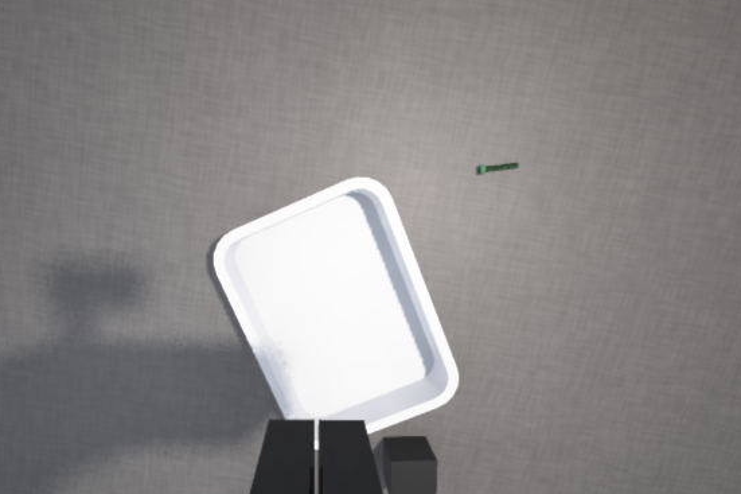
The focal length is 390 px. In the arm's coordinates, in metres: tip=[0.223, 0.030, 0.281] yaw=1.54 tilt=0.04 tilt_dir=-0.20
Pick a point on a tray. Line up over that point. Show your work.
Tray: at (338, 308)
Where the gripper would land: (319, 298)
Error right in the picture ≈ 0.017 m
Error up in the picture ≈ -0.008 m
Picture right, in the arm's axes = (cos(yaw), sin(yaw)) = (cos(1.54), sin(1.54)) = (0.031, 1.000)
Picture up, in the arm's axes = (-sin(yaw), cos(yaw)) = (-1.000, 0.031)
Move = error right × picture right + error up × picture up = 0.017 × (0.031, 1.000) + (-0.008) × (-1.000, 0.031) = (0.009, 0.017) m
New position = tip + move = (0.223, 0.030) + (0.009, 0.017) = (0.232, 0.047) m
Distance to move = √(0.009² + 0.017²) = 0.019 m
Lined up before moving (within 0.02 m)? 0.019 < 0.02, so yes
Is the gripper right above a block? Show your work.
Block: at (409, 469)
Where the gripper would land: (319, 298)
Error right in the picture ≈ 0.079 m
Error up in the picture ≈ -0.141 m
Picture right, in the arm's axes = (cos(yaw), sin(yaw)) = (cos(1.54), sin(1.54)) = (0.031, 1.000)
Picture up, in the arm's axes = (-sin(yaw), cos(yaw)) = (-1.000, 0.031)
Move = error right × picture right + error up × picture up = 0.079 × (0.031, 1.000) + (-0.141) × (-1.000, 0.031) = (0.143, 0.075) m
New position = tip + move = (0.223, 0.030) + (0.143, 0.075) = (0.366, 0.105) m
Distance to move = √(0.143² + 0.075²) = 0.161 m
Lined up (within 0.02 m)? 0.161 ≥ 0.02, so no
